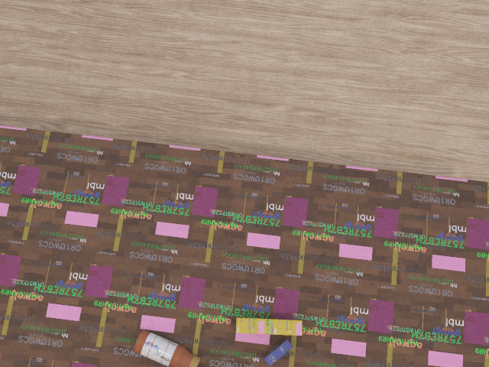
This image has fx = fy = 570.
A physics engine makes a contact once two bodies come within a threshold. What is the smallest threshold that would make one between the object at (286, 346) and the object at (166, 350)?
11.6 centimeters
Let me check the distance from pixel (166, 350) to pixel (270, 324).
19.4 centimeters
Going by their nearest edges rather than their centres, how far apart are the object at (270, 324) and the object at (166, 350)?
7.9 centimeters
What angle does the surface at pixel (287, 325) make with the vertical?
90°
